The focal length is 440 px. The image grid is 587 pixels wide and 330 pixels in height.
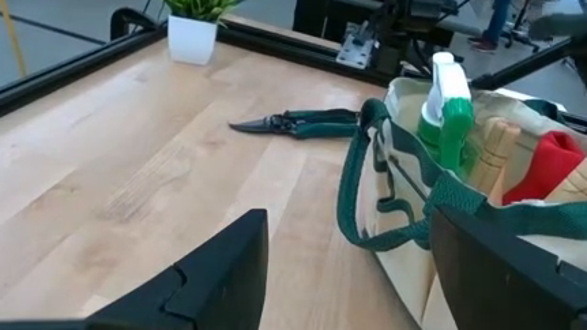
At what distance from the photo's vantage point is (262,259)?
0.096 m

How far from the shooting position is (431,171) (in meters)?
0.237

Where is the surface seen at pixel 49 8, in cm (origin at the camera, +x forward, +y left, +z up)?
(324.2, 180.2, 115.5)

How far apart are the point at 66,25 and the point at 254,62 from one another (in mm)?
2904

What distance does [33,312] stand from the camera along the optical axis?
0.277 m

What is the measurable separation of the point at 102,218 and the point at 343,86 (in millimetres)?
436

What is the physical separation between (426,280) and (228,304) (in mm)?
233

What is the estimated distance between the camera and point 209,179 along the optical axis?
1.391 ft

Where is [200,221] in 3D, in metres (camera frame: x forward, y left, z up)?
(0.373, 0.077, -0.047)

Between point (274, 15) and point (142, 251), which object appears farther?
point (274, 15)

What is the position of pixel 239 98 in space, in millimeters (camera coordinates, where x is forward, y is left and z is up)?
(584, 72, 88)

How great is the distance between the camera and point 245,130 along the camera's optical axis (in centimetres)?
51.5

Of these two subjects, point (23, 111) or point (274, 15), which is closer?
point (23, 111)

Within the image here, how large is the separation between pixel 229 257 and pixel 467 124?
0.182 metres

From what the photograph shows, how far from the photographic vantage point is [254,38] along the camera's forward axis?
0.765 m

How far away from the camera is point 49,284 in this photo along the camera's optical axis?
0.296 meters

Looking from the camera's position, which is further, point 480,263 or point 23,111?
point 23,111

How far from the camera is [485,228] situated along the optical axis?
0.090m

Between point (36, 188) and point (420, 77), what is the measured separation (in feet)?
1.933

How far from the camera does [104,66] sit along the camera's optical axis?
23.12 inches

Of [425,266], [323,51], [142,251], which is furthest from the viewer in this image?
[323,51]

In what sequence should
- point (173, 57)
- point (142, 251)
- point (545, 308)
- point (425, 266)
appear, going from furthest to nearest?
point (173, 57) > point (142, 251) > point (425, 266) > point (545, 308)

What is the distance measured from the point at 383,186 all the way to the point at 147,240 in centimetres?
18.5
